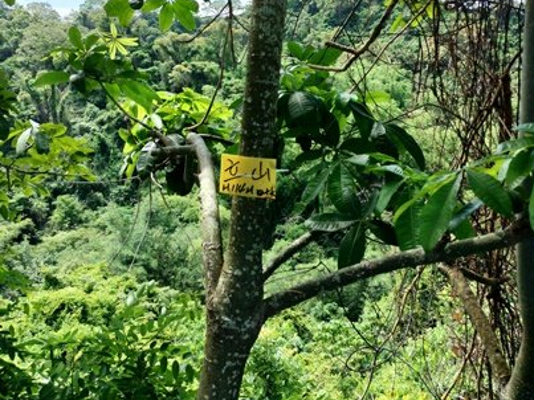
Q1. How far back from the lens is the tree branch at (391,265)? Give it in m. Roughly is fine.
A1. 2.1

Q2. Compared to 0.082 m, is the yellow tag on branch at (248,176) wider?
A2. yes

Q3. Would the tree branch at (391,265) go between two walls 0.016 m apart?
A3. no

